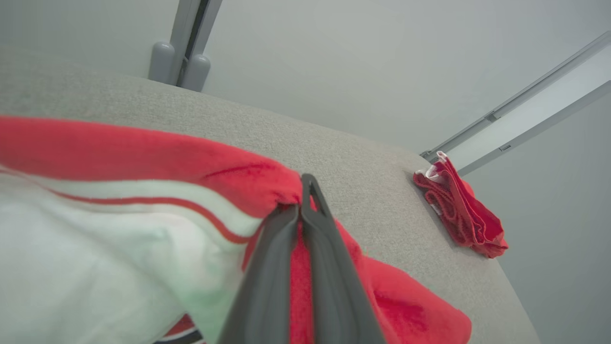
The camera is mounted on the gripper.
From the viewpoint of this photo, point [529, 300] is 0.804 metres away.
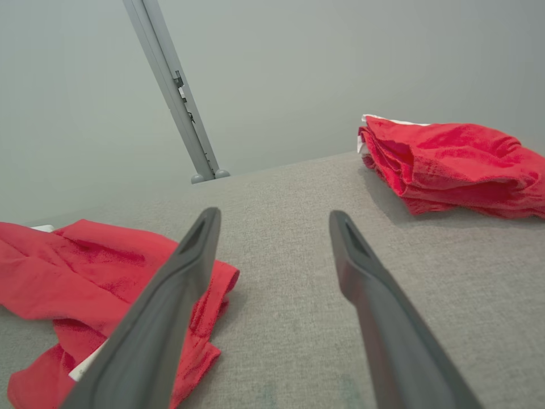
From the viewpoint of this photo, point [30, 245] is 0.281 metres away.
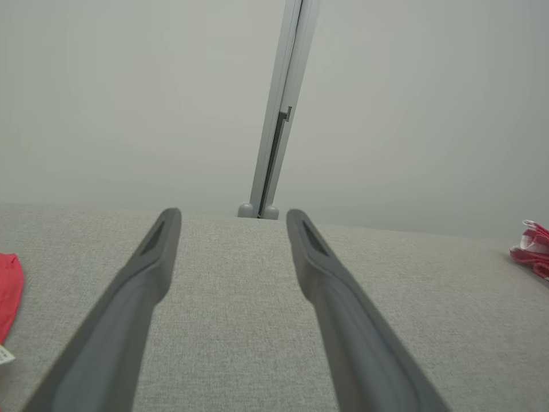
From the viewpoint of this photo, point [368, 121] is 0.712 metres away.
